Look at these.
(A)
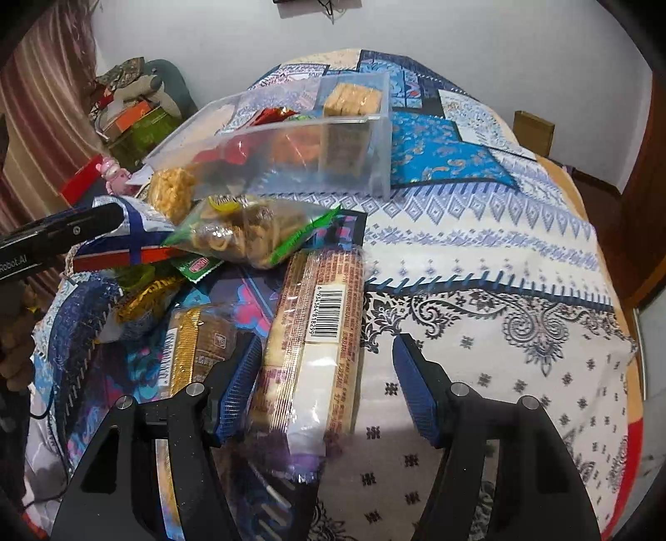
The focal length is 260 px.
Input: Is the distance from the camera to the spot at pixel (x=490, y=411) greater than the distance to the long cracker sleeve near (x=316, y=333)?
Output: Nope.
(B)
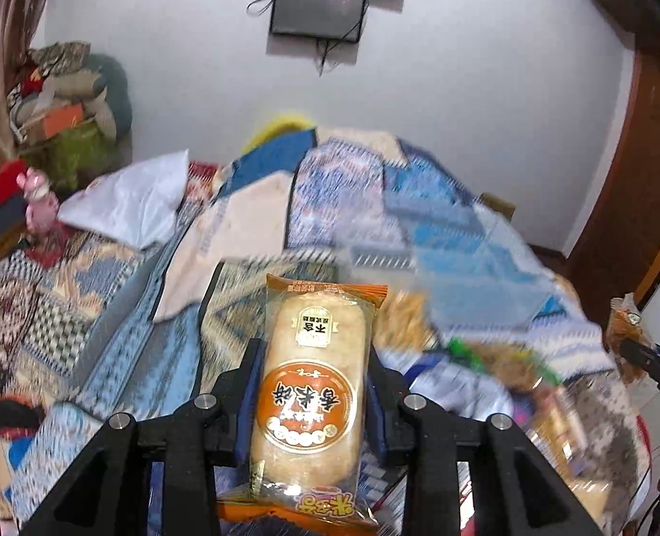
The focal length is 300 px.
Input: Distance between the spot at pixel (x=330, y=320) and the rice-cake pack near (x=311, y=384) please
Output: Around 2.5cm.
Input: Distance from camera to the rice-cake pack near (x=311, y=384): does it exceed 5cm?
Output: Yep.
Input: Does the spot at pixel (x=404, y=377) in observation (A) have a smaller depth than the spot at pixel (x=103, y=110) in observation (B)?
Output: Yep.
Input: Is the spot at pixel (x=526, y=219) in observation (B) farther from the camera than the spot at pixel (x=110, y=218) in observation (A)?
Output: Yep.
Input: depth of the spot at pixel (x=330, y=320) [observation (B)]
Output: Around 10.6cm.
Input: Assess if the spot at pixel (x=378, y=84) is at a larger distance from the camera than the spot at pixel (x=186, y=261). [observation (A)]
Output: Yep.
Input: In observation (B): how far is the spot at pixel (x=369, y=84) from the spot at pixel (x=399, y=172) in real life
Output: Around 89.0cm.
